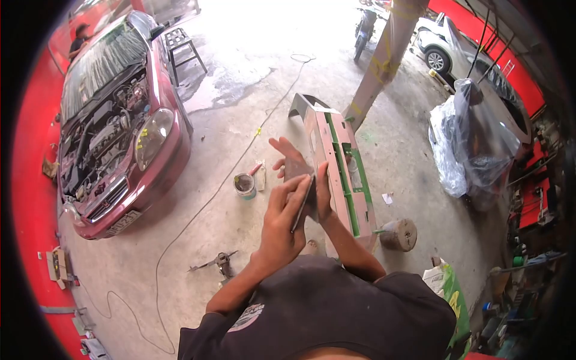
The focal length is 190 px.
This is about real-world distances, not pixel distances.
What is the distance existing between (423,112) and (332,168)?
3.194m

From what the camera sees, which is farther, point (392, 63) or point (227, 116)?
point (227, 116)

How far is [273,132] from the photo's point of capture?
1864 millimetres

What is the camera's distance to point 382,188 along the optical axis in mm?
1793

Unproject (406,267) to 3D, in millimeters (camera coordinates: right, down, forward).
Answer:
(1135, 843, 1460)

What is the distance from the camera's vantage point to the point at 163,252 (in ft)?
4.390

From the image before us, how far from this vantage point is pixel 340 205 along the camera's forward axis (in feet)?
3.006

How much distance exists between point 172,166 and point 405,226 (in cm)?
195.6

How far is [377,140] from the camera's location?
2078 millimetres

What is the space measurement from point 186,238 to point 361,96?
5.868ft

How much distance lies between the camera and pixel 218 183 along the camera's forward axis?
164.9 centimetres

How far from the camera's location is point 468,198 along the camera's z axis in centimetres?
234.5

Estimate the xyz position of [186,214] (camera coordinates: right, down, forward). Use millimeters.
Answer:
(-1002, 288, 1519)

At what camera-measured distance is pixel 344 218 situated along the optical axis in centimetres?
88.7

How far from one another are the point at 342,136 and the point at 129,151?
1.439 meters

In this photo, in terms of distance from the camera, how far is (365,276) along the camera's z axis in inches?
15.03

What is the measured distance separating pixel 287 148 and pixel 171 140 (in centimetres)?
117.5

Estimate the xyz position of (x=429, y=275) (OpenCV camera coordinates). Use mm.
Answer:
(969, 657, 930)

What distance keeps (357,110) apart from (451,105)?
3.120m
